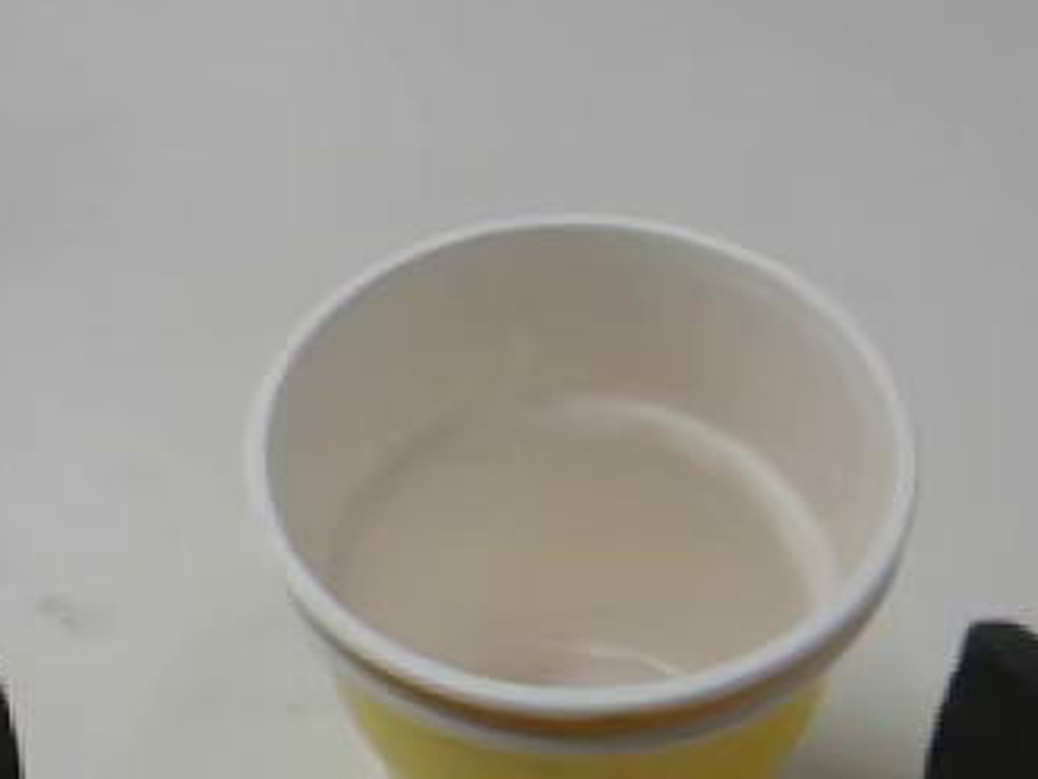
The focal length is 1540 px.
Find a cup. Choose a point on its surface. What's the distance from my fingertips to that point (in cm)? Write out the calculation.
Where the fingertips would meet: at (480, 768), depth ≈ 12.1 cm
Cup: at (585, 468), depth ≈ 20.2 cm
Forward = object depth - fingertip depth = 20.2 - 12.1 = 8.1 cm
Right of the fingertips ≈ 1.3 cm
Down from the fingertips ≈ -2.2 cm
Straight-line distance = √(forward² + right² + down²) = √(8.1² + 1.3² + (-2.2)²) = 8.5 cm
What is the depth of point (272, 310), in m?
0.300
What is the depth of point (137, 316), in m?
0.300
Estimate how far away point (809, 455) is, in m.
0.180
